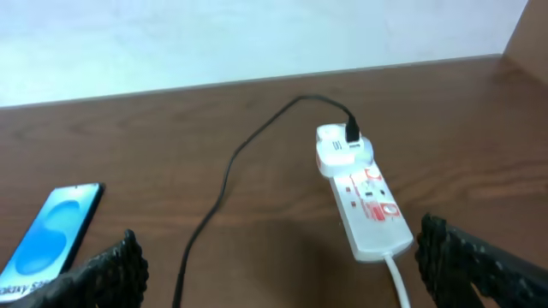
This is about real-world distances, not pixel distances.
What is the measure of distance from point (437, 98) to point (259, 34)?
0.355 m

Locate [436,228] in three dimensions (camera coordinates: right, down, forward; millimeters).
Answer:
(50, 23, 83)

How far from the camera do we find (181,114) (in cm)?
53.0

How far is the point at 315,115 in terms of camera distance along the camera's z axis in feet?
1.638

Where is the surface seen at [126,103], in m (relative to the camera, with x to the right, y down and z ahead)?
(-0.302, -0.103, 0.575)

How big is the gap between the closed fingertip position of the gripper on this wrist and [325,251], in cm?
24.0

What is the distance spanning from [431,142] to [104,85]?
2.088 feet

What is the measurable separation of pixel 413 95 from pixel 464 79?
12.5 centimetres

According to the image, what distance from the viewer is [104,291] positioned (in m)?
0.078

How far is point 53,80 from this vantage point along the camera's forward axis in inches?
22.47

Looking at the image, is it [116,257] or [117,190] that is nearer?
[116,257]

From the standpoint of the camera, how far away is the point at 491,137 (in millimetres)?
428

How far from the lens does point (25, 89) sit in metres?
0.579

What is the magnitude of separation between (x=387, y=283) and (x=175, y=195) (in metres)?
0.283

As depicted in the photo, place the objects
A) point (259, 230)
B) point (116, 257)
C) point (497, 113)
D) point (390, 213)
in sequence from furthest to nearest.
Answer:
point (497, 113) > point (259, 230) > point (390, 213) > point (116, 257)

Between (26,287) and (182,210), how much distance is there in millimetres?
177

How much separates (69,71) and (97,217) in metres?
0.363

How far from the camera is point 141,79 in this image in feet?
1.917

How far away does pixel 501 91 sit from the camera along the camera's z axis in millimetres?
514

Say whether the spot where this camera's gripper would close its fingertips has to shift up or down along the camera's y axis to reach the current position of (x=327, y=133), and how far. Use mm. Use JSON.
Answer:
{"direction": "up", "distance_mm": 64}

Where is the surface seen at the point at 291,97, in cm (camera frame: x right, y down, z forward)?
(3.9, -10.8, 54.6)

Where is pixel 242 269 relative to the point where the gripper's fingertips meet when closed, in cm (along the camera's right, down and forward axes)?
(-3.2, 9.4, 21.1)

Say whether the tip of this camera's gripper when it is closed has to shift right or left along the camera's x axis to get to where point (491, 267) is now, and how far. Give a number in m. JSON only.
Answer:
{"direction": "right", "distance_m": 0.051}

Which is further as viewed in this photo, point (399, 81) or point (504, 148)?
point (399, 81)

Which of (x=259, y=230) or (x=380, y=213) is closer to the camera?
(x=380, y=213)

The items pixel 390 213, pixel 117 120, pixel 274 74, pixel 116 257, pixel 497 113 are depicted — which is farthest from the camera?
pixel 274 74

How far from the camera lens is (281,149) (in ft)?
1.448
